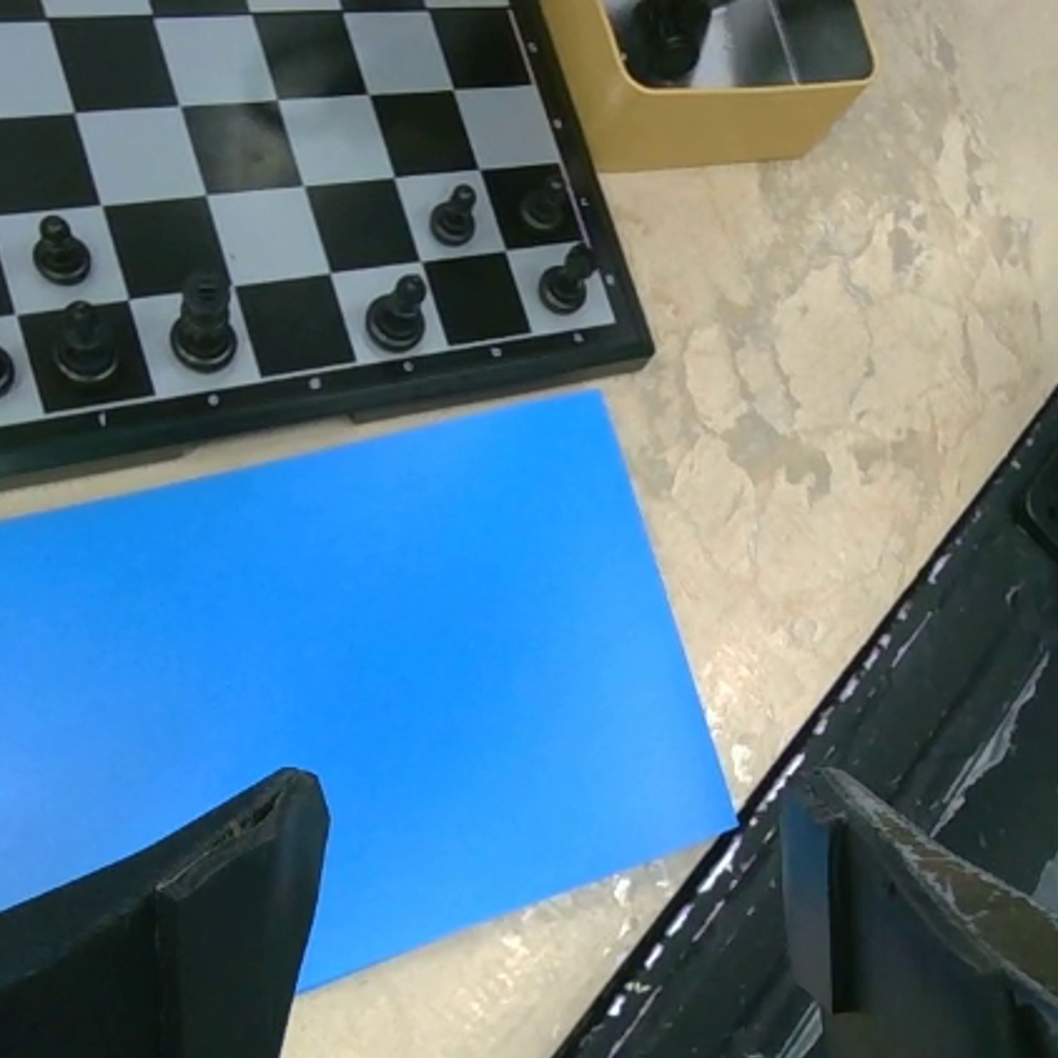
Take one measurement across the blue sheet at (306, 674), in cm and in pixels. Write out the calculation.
Physical span ≈ 15.8 cm
Edge pixels: (260, 467), (372, 964)
Span in pixels = √((372 - 260)² + (964 - 467)²) = 509 px
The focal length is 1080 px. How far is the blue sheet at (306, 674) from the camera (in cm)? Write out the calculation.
Depth = focal length × physical span / span in pixels = 1080 × 15.8 / 509 = 33.5 cm
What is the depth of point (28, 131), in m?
0.33
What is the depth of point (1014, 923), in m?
0.09
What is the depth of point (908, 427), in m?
0.45
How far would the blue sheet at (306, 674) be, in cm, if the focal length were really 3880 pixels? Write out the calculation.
Depth = focal length × physical span / span in pixels = 3880 × 15.8 / 509 = 120.4 cm
